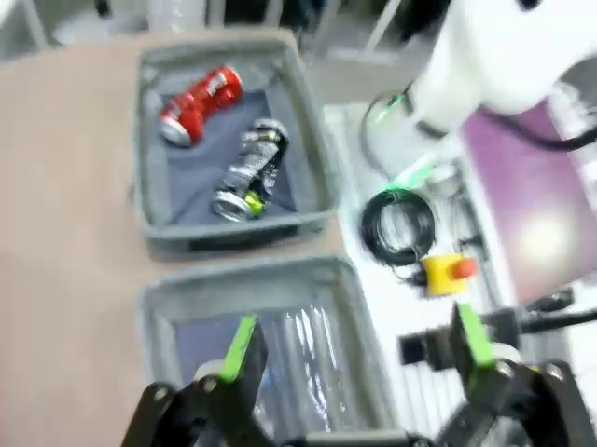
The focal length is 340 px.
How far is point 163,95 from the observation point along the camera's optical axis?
445 mm

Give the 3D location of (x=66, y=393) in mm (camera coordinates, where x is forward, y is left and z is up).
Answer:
(299, 274, -195)

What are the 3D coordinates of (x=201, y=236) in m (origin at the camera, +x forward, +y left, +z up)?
(0.327, 0.096, -0.007)

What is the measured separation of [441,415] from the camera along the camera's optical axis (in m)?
0.547

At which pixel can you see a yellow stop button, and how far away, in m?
(443, 272), 0.582 m

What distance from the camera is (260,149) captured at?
434 millimetres

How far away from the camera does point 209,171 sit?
43.4cm

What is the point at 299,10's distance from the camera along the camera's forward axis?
150.7 centimetres

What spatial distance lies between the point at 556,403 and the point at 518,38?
1.417 ft

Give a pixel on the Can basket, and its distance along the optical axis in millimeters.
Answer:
(312, 140), 436 millimeters

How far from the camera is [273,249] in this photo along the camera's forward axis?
41.8 cm

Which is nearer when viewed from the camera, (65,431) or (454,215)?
(65,431)

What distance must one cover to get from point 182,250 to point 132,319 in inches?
4.05

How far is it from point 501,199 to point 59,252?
821mm

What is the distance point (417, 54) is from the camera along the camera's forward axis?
6.415 feet

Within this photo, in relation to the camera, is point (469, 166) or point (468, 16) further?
point (469, 166)

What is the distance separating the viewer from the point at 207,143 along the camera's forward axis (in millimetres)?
445

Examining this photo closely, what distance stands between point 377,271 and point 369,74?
1.532 meters

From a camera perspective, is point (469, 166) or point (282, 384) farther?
point (469, 166)
